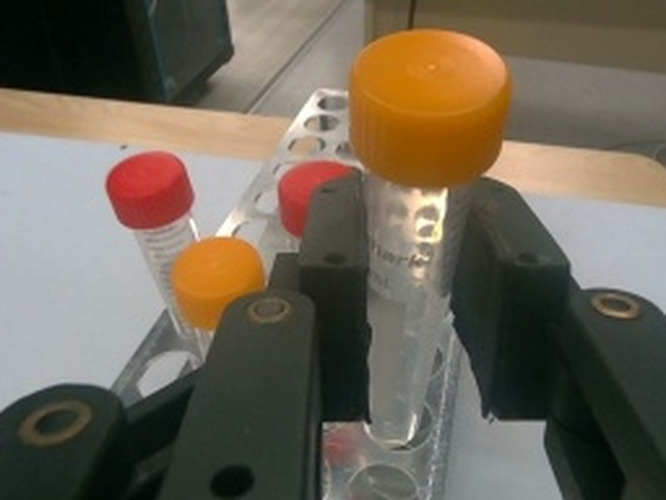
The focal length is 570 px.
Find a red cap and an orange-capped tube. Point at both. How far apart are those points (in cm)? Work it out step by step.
Red cap: pixel (149, 186), depth ≈ 14.4 cm
Orange-capped tube: pixel (427, 74), depth ≈ 6.5 cm
Gap across the image ≈ 6.3 cm
Depth gap = 14.4 - 6.5 = 7.9 cm
Straight-line distance = √(gap across the image² + depth gap²) = √(6.3² + 7.9²) = 10.1 cm
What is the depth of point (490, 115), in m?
0.066
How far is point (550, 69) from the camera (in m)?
2.232
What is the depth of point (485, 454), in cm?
23.2
